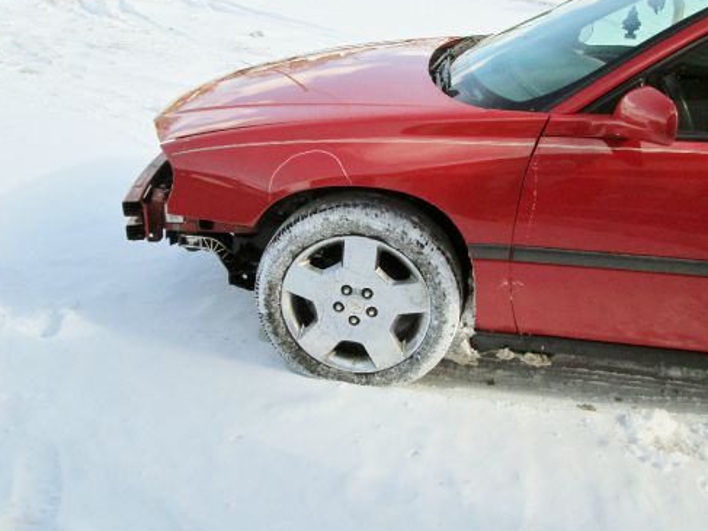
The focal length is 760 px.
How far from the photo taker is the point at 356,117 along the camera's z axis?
265 centimetres

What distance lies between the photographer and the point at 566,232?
8.18 feet

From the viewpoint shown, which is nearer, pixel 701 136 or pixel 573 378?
pixel 701 136

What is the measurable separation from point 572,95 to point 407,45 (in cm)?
133

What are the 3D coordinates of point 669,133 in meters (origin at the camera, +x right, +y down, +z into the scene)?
(0.96, -0.40, 2.31)

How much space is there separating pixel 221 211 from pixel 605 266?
1352 mm

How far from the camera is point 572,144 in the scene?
242 cm

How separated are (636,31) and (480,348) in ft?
4.14

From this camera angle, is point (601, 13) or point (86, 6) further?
point (86, 6)

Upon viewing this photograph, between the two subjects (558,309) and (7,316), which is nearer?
(558,309)

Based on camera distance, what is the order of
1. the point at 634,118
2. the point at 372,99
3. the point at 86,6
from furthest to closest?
the point at 86,6 > the point at 372,99 > the point at 634,118

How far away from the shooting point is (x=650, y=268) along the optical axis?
2.49 meters

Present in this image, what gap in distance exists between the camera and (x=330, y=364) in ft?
9.33

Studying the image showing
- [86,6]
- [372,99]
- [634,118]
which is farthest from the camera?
[86,6]

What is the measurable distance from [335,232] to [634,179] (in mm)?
995

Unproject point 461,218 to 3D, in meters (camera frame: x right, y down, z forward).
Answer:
(0.36, -0.16, 2.56)

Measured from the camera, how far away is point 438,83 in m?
2.96

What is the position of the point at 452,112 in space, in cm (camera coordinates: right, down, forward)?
(34, -52, 259)

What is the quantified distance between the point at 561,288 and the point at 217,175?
127 centimetres

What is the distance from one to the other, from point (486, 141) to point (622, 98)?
44cm

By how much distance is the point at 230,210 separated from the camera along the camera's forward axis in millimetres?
2751

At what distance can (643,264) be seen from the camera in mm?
2485

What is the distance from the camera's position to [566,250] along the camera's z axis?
2.52 meters
